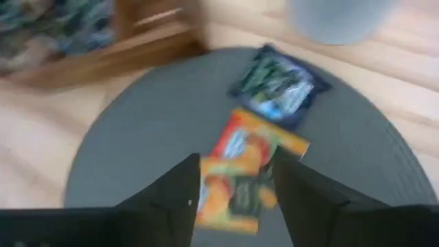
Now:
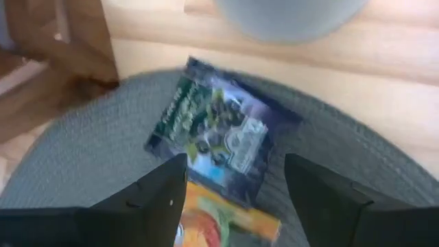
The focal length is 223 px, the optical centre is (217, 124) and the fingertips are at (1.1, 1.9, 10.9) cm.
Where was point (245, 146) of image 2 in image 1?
[296, 98]
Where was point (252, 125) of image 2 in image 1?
[303, 86]
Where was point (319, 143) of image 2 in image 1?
[339, 103]
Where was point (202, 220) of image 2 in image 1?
[261, 140]
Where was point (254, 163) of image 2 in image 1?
[300, 107]
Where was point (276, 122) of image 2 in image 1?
[317, 86]
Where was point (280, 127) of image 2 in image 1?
[319, 90]
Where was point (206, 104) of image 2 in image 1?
[275, 71]
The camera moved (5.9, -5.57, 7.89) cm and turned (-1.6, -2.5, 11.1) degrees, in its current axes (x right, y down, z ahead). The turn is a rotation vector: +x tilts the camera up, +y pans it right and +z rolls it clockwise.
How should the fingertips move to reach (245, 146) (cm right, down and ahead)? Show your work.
In image 1: (296, 98)
Lens distortion: small
Without the rotation = (296, 98) rotated by (1.6, 2.5, -11.1) degrees = (300, 75)
Shift in y = 75 - 146 = -71 px
Pixels from centre = 75 - 124 = -49 px
Depth = (focal length · move down - pixels from centre · move ahead) / shift = (223 · (-5.57) - (-49) · 7.89) / (-71) = (-1242.11 - (-386.61)) / (-71) = -855.5 / (-71) = 12.0 cm
Right of the camera = (x - centre x) · depth / focal length = (245 - 217) · 12.0 / 223 = 1.5 cm
Down from the camera = (y - centre y) · depth / focal length = (146 - 124) · 12.0 / 223 = 1.2 cm
From the fingertips = (right, down, depth) - fingertips = (1.5, 1.2, 12.0) - (1.1, 1.9, 10.9) = (0.4, -0.7, 1.1) cm
Between the fingers? maybe
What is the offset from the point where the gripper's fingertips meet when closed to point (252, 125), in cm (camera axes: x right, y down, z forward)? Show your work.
In image 1: (303, 86)
Lens distortion: small
Without the rotation = (303, 86) rotated by (1.6, 2.5, -11.1) degrees = (305, 62)
Shift in y = 62 - 125 = -63 px
Pixels from centre = 62 - 124 = -62 px
Depth = (focal length · move down - pixels from centre · move ahead) / shift = (223 · (-5.57) - (-62) · 7.89) / (-63) = (-1242.11 - (-489.18)) / (-63) = -752.93 / (-63) = 12.0 cm
Right of the camera = (x - centre x) · depth / focal length = (252 - 217) · 12.0 / 223 = 1.9 cm
Down from the camera = (y - centre y) · depth / focal length = (125 - 124) · 12.0 / 223 = 0.1 cm
From the fingertips = (right, down, depth) - fingertips = (1.9, 0.1, 12.0) - (1.1, 1.9, 10.9) = (0.8, -1.8, 1.1) cm
Between the fingers? no
